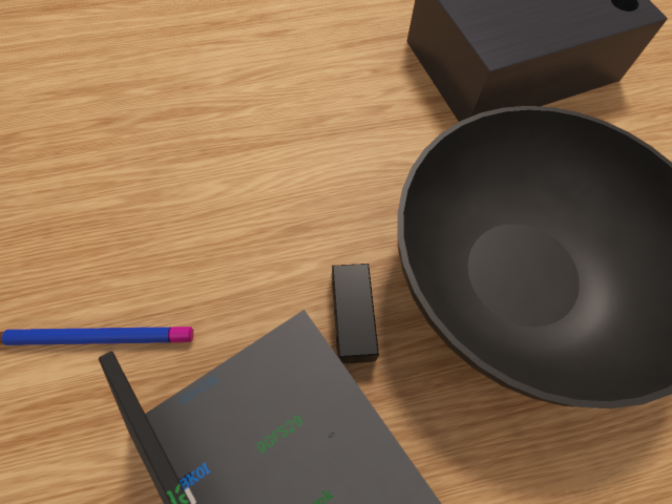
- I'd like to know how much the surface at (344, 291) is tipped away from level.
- 0°
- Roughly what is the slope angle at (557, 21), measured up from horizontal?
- 0°
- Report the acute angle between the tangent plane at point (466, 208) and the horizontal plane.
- 33°
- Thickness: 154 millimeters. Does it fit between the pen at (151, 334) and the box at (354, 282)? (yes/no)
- No
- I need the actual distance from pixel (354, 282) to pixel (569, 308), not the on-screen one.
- 127 millimeters
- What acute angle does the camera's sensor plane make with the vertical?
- 65°
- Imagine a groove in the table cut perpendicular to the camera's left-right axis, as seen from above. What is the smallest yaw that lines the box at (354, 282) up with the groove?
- 8°
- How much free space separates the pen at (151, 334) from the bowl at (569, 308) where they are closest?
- 119 millimeters
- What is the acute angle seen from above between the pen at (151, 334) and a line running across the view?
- 1°
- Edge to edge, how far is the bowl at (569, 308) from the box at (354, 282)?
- 22 millimeters
